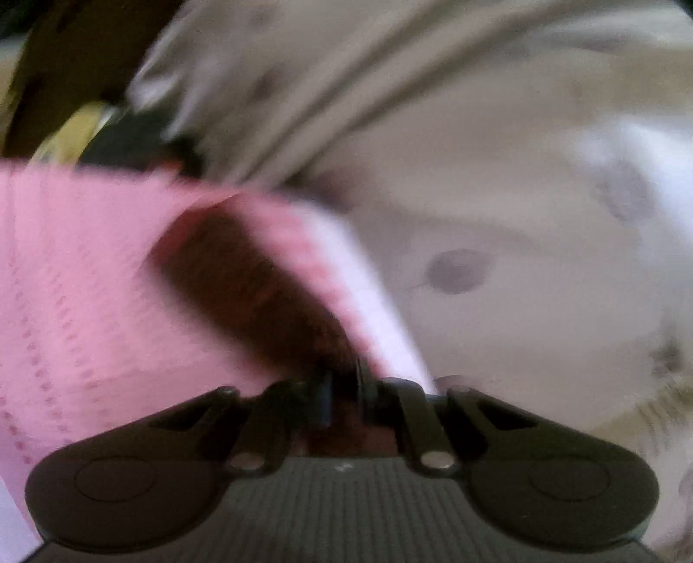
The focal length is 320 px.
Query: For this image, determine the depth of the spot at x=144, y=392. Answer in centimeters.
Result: 10.4
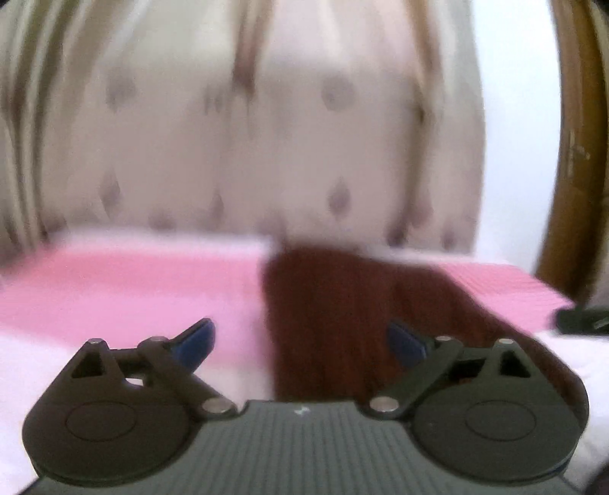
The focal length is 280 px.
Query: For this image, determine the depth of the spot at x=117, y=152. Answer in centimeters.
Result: 45.3
